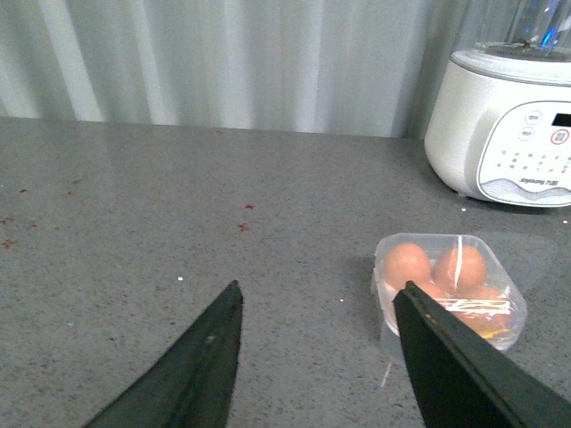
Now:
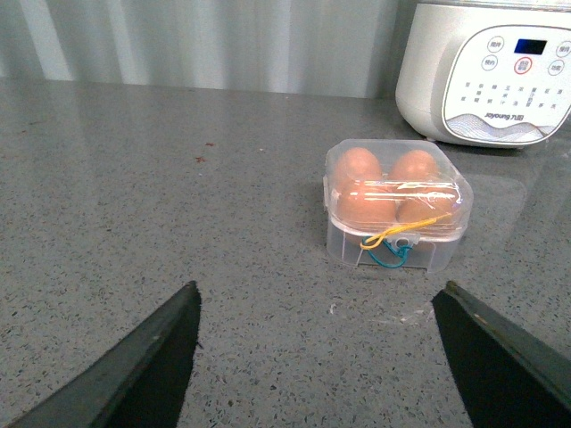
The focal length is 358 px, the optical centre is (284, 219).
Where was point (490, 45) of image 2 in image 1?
[527, 118]
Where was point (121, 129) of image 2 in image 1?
[161, 188]
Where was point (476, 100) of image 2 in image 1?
[512, 166]
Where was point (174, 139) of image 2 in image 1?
[214, 200]
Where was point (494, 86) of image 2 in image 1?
[530, 155]
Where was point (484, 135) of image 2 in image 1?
[518, 198]
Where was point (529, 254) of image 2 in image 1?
out of view
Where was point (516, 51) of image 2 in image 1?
[553, 124]
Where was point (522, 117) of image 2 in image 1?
[556, 182]
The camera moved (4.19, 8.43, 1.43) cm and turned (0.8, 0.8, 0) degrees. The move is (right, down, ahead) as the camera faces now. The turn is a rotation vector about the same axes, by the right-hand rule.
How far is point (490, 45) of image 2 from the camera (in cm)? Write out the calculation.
Match in image 1: (527, 118)
Lens distortion: small
With the camera's turn undone = (527, 118) rotated by (-0.8, -0.8, 0) degrees = (519, 124)
Parallax in y = 124 - 45 = 79 px
Pixels from centre = 124 - 219 = -95 px
Depth = (focal length × move down - pixels from centre × move ahead) / parallax = (358 × 8.43 - (-95) × 1.43) / 79 = (3017.94 - (-135.85)) / 79 = 3153.79 / 79 = 39.9 cm
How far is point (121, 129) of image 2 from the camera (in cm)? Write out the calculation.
Match in image 1: (161, 188)
Lens distortion: small
With the camera's turn undone = (161, 188) rotated by (-0.8, -0.8, 0) degrees = (156, 193)
Parallax in y = 193 - 129 = 64 px
Pixels from centre = 193 - 219 = -26 px
Depth = (focal length × move down - pixels from centre × move ahead) / parallax = (358 × 8.43 - (-26) × 1.43) / 64 = (3017.94 - (-37.18)) / 64 = 3055.12 / 64 = 47.7 cm
